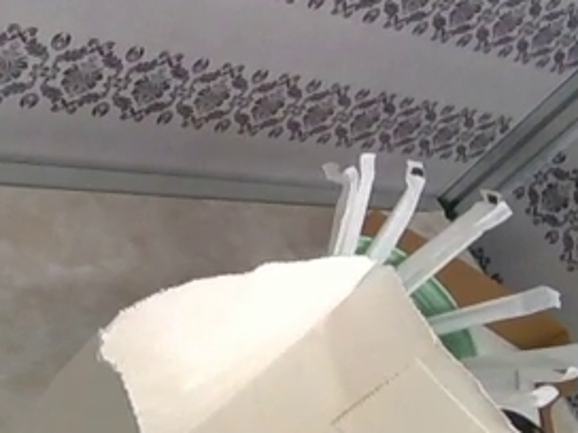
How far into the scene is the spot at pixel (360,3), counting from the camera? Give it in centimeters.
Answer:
The distance between the lens and the spot at pixel (360,3) is 64.4 centimetres.
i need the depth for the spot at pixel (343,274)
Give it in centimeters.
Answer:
In camera coordinates, the spot at pixel (343,274) has a depth of 25.4 centimetres.
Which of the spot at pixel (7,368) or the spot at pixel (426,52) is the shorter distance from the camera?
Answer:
When the spot at pixel (7,368) and the spot at pixel (426,52) are compared by distance to the camera, the closer is the spot at pixel (7,368).
